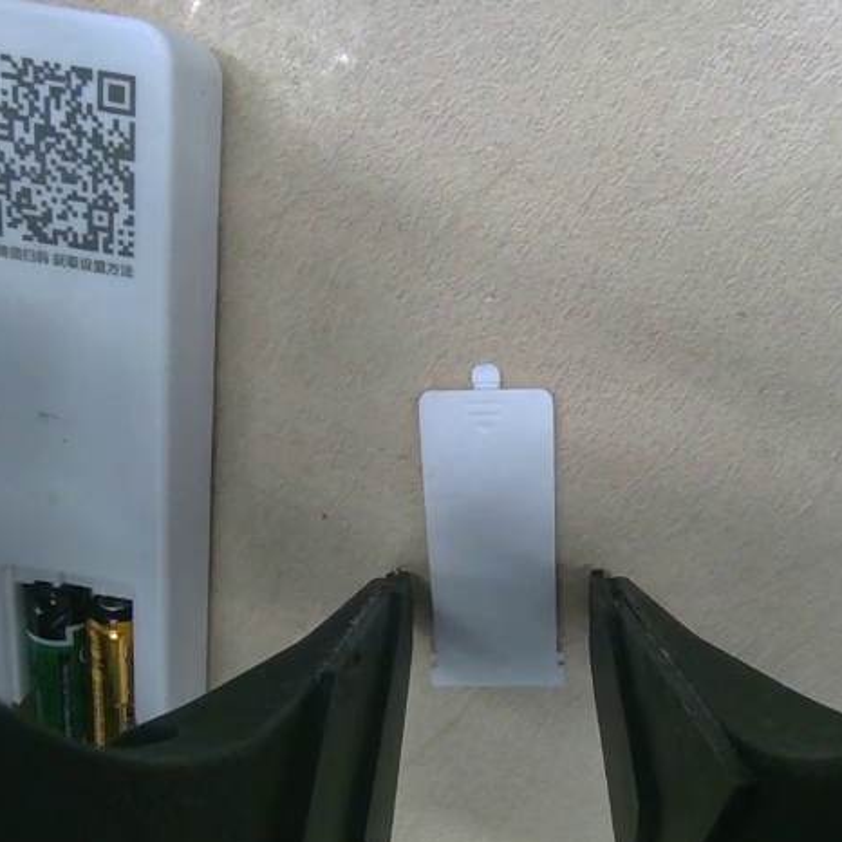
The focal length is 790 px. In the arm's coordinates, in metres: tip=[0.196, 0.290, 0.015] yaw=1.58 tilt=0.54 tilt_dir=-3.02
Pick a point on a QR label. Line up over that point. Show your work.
QR label: at (47, 143)
Spot straight below the gripper: (503, 574)
Gap right in the picture ≈ -0.063 m
Gap up in the picture ≈ 0.077 m
Picture right, in the arm's axes = (cos(yaw), sin(yaw)) = (cos(1.58), sin(1.58)) = (-0.009, 1.000)
Picture up, in the arm's axes = (-sin(yaw), cos(yaw)) = (-1.000, -0.009)
Move = gap right × picture right + gap up × picture up = -0.063 × (-0.009, 1.000) + 0.077 × (-1.000, -0.009) = (-0.076, -0.064) m
Target = tip + move = (0.196, 0.290) + (-0.076, -0.064) = (0.120, 0.226) m
Length of the move = √((-0.076)² + (-0.064)²) = 0.099 m
Lined up already (within 0.02 m)? 0.099 ≥ 0.02, so no
